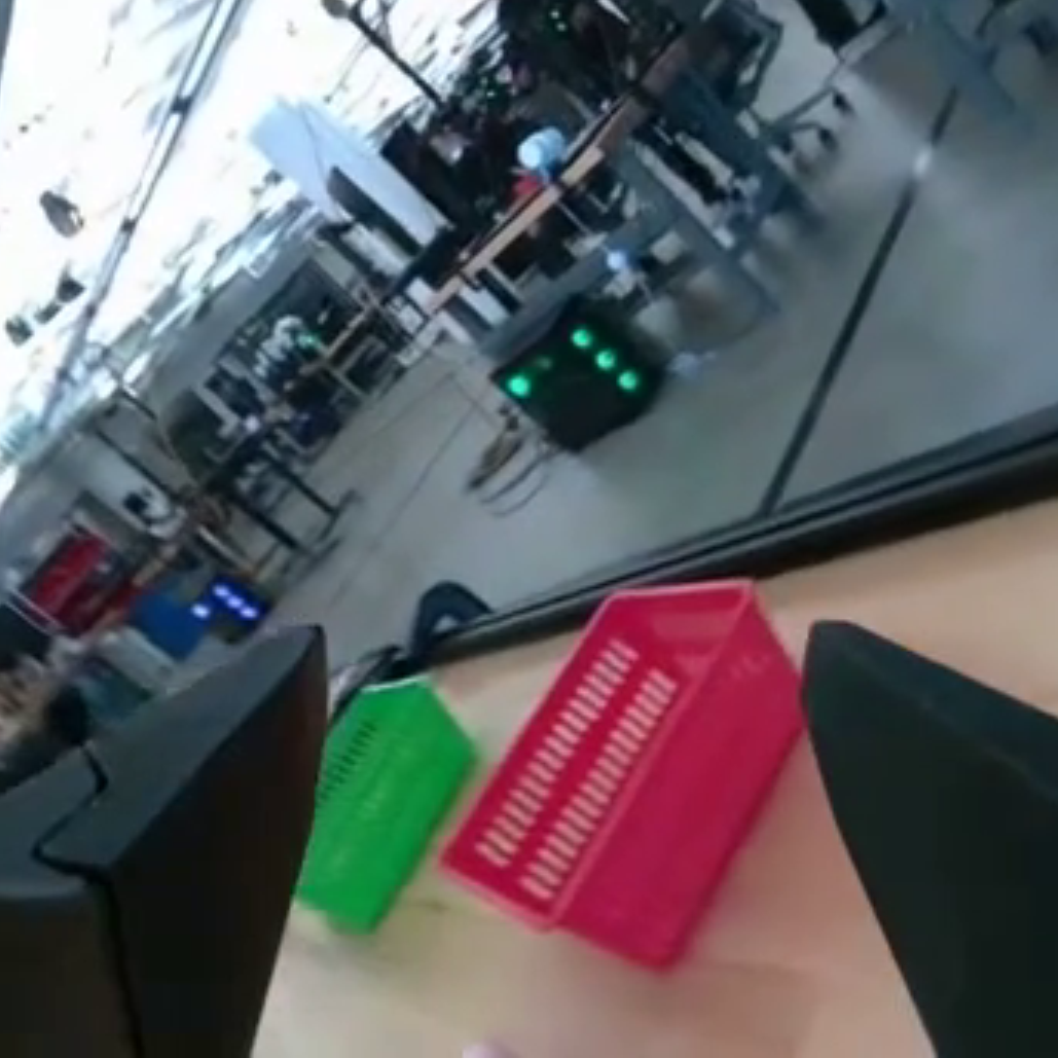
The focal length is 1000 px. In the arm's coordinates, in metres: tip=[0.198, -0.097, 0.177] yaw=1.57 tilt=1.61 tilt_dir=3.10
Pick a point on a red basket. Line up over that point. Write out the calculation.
Red basket: pixel (621, 828)
Spot straight below the gripper: right of the picture
Offset right in the picture ≈ -0.093 m
Offset up in the picture ≈ 0.201 m
Picture right, in the arm's axes = (cos(yaw), sin(yaw)) = (cos(1.57), sin(1.57)) = (0.001, 1.000)
Picture up, in the arm's axes = (-sin(yaw), cos(yaw)) = (-1.000, 0.001)
Move = offset right * picture right + offset up * picture up = -0.093 * (0.001, 1.000) + 0.201 * (-1.000, 0.001) = (-0.201, -0.093) m
Target = tip + move = (0.198, -0.097) + (-0.201, -0.093) = (-0.003, -0.190) m
Length of the move = sqrt((-0.201)^2 + (-0.093)^2) = 0.221 m
Already lined up (within 0.02 m)? 0.221 >= 0.02, so no
